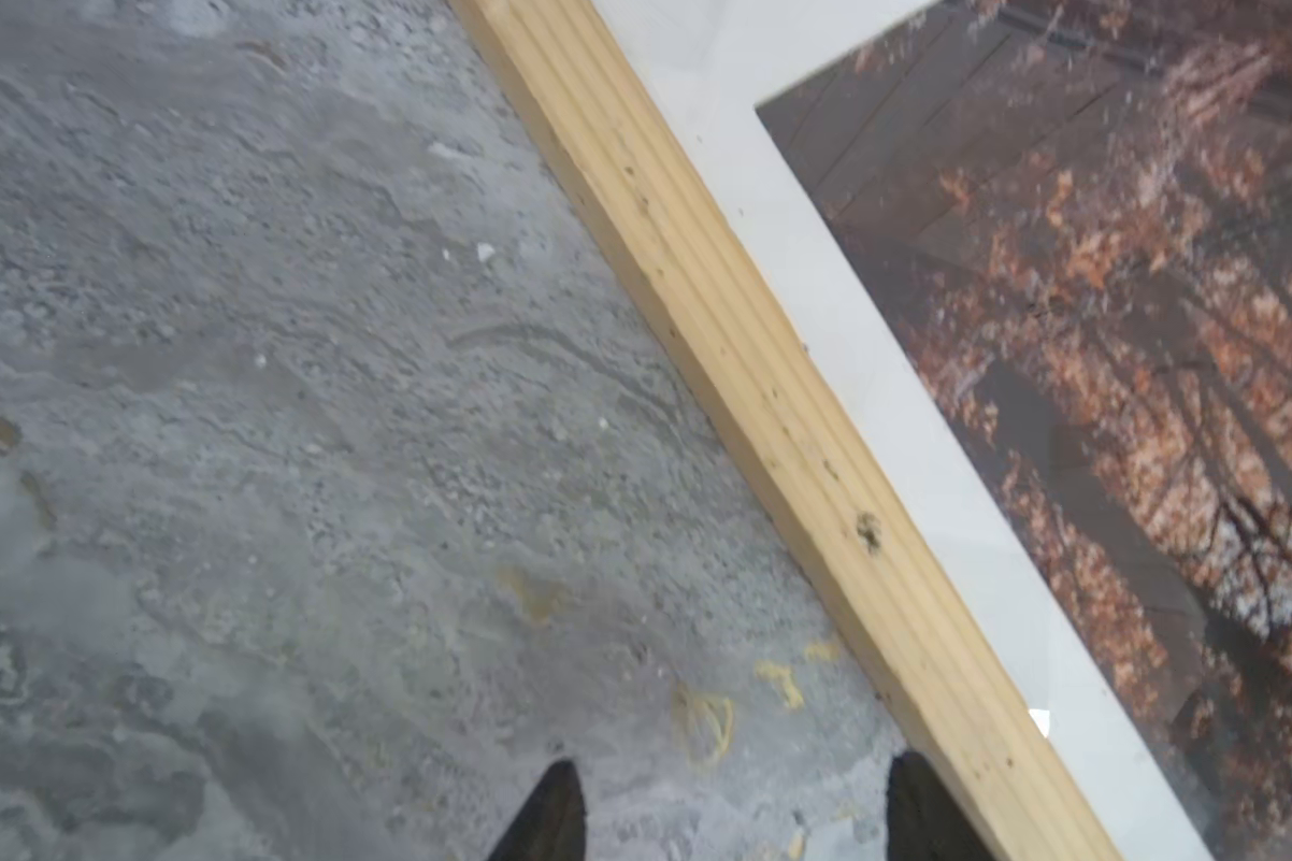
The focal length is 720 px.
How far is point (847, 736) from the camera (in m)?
0.157
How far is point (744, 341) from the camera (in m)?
0.145
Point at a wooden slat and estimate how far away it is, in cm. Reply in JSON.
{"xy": [572, 84], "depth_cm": 14.3}
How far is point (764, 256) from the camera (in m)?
0.158
